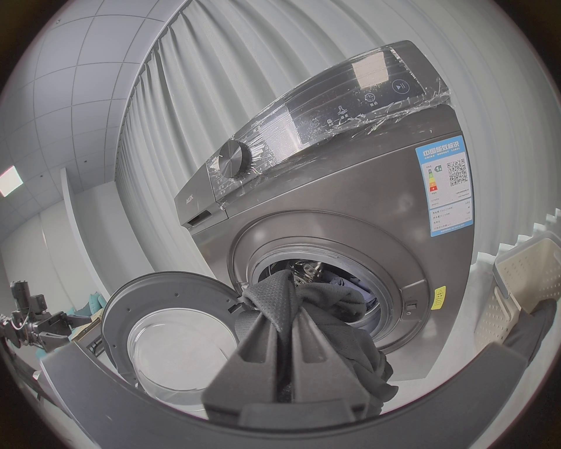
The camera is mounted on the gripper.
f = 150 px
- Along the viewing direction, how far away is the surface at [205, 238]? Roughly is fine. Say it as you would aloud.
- Thirty-seven centimetres
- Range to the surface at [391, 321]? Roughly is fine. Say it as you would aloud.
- Twenty-two centimetres
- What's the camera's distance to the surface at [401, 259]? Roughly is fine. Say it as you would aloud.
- Eighteen centimetres
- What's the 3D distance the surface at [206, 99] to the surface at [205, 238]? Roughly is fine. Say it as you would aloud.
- One hundred one centimetres
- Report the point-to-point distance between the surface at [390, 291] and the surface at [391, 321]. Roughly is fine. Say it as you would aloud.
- Eight centimetres
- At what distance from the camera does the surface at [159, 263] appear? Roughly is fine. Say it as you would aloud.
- Two hundred twenty-nine centimetres
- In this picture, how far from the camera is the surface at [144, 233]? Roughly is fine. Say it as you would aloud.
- Two hundred twenty centimetres
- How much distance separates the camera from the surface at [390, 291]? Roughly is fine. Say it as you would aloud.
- Twenty centimetres
